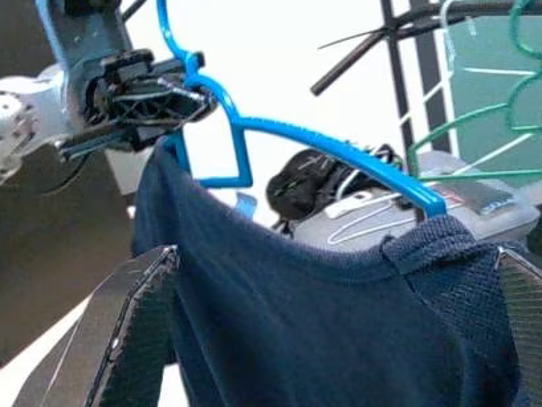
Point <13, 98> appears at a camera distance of thirty-seven centimetres.
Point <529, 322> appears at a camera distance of nine centimetres.
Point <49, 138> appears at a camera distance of thirty-nine centimetres.
